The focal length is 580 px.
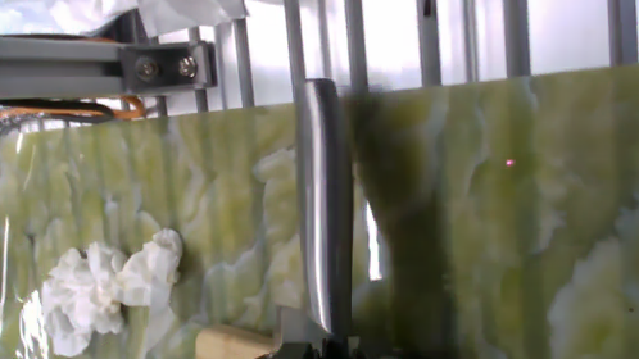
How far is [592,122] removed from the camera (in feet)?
0.716

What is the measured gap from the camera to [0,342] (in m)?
0.566

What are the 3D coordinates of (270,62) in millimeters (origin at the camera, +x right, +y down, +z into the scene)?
(-27, -64, 321)

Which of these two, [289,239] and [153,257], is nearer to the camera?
[289,239]

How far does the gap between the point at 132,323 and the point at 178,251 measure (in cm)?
9.1

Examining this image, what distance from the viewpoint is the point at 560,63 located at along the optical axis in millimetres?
224

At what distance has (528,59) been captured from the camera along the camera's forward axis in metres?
0.232

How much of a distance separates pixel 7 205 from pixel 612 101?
487 millimetres

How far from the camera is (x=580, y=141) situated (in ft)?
0.727

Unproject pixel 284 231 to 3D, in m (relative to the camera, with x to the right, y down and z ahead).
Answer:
(-0.020, 0.029, 0.328)

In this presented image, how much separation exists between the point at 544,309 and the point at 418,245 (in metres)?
0.063

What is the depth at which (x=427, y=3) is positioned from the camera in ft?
0.844

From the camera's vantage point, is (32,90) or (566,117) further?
(32,90)

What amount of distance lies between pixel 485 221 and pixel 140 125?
0.250m

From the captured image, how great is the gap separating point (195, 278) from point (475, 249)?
20.0 centimetres

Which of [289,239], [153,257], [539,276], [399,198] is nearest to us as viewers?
[539,276]

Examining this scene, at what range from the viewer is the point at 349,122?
290 mm

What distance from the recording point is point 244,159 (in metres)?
0.341

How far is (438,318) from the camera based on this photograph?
27.2 centimetres

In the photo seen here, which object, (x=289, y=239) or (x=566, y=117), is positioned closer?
(x=566, y=117)

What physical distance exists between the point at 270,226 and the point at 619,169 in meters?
0.188

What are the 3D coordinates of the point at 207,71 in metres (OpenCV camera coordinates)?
(-0.066, -0.064, 0.346)

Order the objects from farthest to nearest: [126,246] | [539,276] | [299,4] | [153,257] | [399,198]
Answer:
[126,246]
[153,257]
[299,4]
[399,198]
[539,276]
